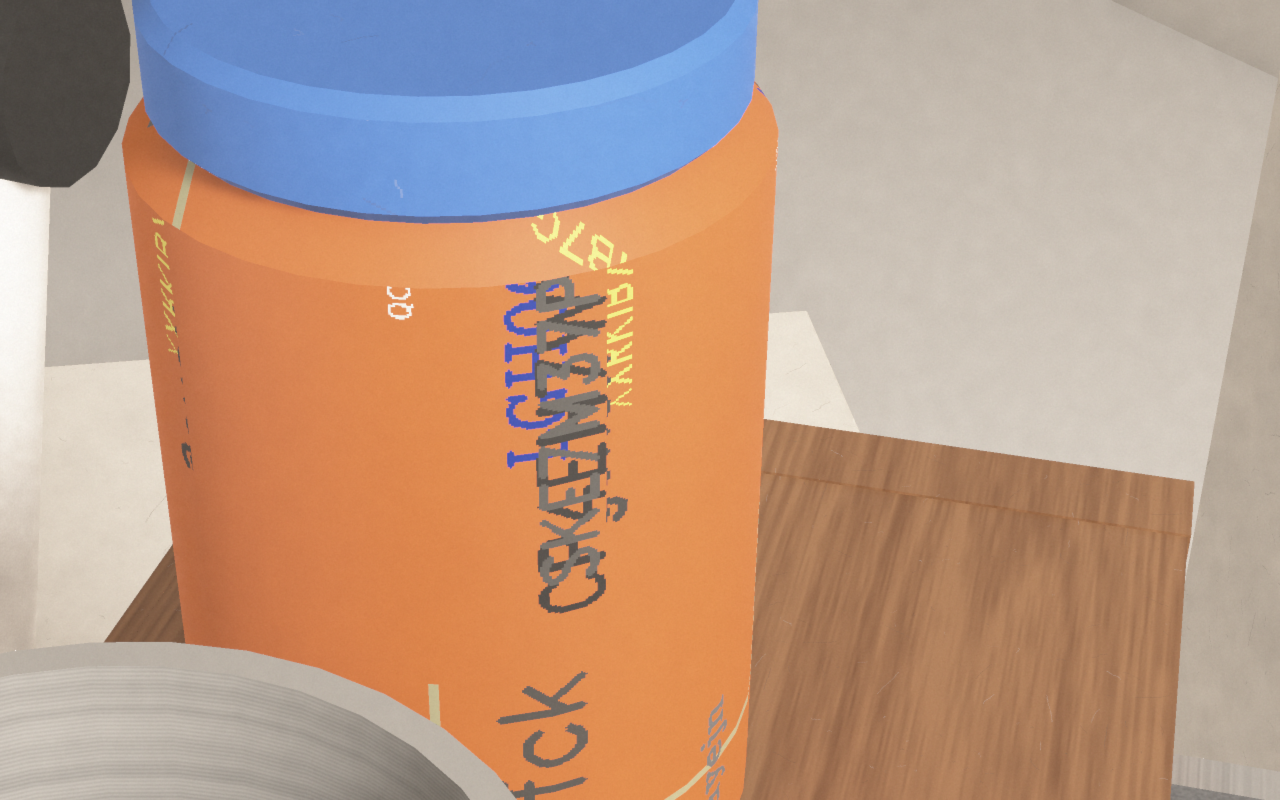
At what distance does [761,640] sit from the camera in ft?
1.173

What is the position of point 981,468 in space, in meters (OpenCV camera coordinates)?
(0.061, 0.012, 0.398)

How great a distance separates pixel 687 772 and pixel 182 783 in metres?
0.119

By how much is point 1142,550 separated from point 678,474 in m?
0.141

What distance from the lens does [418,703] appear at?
0.269 meters

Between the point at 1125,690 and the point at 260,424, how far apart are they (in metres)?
0.158

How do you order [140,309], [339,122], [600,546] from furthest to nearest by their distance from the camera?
[140,309], [600,546], [339,122]

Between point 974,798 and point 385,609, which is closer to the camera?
point 385,609

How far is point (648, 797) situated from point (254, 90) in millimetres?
109

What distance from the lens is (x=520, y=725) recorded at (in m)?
0.272

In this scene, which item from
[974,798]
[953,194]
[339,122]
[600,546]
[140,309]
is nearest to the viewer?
[339,122]

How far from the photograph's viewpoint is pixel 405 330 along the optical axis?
0.240 meters

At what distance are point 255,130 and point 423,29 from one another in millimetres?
23

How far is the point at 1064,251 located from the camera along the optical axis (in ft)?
10.484

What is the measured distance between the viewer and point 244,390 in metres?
0.252

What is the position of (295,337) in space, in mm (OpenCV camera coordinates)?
(-38, -7, 244)

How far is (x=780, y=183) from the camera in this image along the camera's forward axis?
3360 mm

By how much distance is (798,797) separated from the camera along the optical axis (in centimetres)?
32.7

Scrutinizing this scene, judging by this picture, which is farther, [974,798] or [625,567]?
[974,798]

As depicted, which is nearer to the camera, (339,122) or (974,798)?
(339,122)

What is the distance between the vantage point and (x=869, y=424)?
110.85 inches

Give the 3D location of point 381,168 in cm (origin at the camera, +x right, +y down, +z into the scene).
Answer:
(-2.7, -2.4, 23.3)

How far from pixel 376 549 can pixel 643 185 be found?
0.173ft
